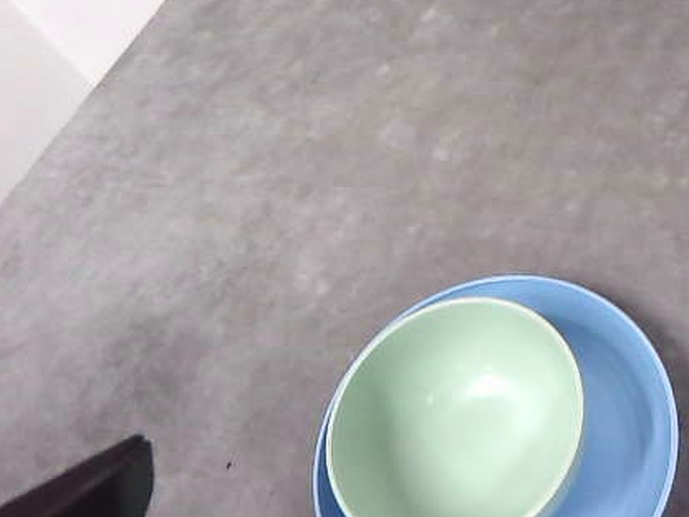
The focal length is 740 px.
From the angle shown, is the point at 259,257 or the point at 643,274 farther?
the point at 259,257

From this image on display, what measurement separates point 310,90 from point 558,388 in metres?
0.418

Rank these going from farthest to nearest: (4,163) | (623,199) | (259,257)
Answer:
(4,163)
(259,257)
(623,199)

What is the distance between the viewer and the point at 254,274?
1.940 ft

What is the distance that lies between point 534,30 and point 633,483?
1.265 feet

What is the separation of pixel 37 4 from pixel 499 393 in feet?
3.850

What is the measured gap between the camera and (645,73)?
0.511 m

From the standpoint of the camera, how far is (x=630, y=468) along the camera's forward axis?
1.169 feet

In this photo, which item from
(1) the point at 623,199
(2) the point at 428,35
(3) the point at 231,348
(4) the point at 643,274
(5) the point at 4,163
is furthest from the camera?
(5) the point at 4,163

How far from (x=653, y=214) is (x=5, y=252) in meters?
0.638

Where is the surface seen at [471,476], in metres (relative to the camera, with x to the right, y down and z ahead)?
(0.069, 0.119, 0.399)

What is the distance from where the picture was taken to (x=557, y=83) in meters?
0.549

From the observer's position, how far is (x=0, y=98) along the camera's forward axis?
1384 millimetres

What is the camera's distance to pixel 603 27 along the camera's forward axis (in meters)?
0.560

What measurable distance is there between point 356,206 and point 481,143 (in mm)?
107

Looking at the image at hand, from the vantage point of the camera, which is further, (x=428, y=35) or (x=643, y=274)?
(x=428, y=35)

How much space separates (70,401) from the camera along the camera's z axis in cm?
61.2

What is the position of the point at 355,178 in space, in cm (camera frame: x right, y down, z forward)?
(0.9, -6.4, 60.0)

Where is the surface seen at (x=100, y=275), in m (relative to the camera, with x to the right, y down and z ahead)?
(-0.215, 0.016, 0.693)

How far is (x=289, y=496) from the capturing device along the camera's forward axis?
0.456m

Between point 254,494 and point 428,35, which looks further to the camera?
point 428,35

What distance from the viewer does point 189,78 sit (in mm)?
831

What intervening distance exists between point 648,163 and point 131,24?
100.6 cm
